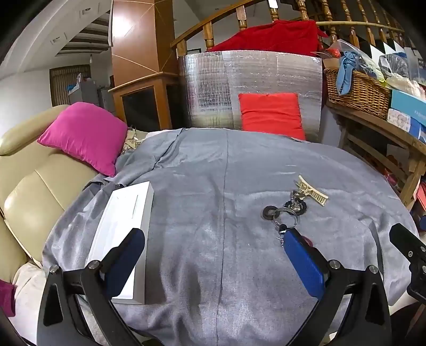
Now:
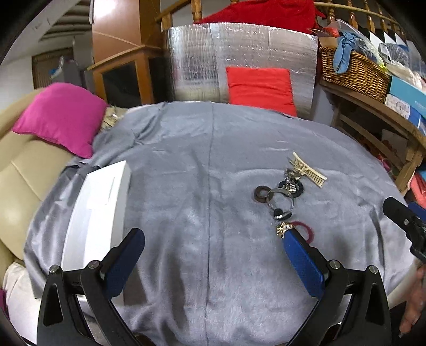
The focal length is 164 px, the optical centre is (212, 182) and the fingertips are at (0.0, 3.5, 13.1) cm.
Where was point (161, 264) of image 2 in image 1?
[181, 269]
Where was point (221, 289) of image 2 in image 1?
[232, 291]
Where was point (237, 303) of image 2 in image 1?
[245, 303]
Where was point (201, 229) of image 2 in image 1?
[216, 241]
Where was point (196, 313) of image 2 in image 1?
[209, 311]
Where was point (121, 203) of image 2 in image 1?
[145, 218]
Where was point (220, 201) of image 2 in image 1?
[234, 219]
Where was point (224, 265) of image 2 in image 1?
[236, 271]
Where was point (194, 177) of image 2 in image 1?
[211, 198]
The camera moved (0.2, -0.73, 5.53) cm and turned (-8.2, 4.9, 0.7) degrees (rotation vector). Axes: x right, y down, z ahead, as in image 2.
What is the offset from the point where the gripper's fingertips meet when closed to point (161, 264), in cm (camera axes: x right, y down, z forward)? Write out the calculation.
In image 1: (181, 269)
Lens distortion: noticeable, but triangulation still works here
Corrected for the turn = (181, 269) rotated by (8.2, -4.9, -0.7) degrees = (169, 243)
Parallax in y = 243 − 264 = -21 px
Pixels from centre = 243 − 182 = 61 px
Depth = (focal length × move down − pixels from centre × move ahead) ÷ parallax = (164 × (-0.73) − 61 × 5.53) ÷ (-21) = (-119.72 − 337.33) ÷ (-21) = -457.05 ÷ (-21) = 21.8 cm
Right of the camera ≈ -7.8 cm
Down from the camera ≈ 12.3 cm
Offset = (right, down, depth) − fingertips = (-7.8, 12.3, 21.8) − (0.0, 3.5, 13.1) = (-7.8, 8.8, 8.7) cm
Between the fingers? no
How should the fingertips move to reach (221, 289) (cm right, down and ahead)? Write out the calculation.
In image 1: (232, 291)
Lens distortion: too large to triangulate
Depth by eye ≈ 20.0 cm
Right of the camera ≈ 1.3 cm
Down from the camera ≈ 15.5 cm
Offset = (right, down, depth) − fingertips = (1.3, 15.5, 20.0) − (0.0, 3.5, 13.1) = (1.3, 12.0, 6.9) cm
Between the fingers? no
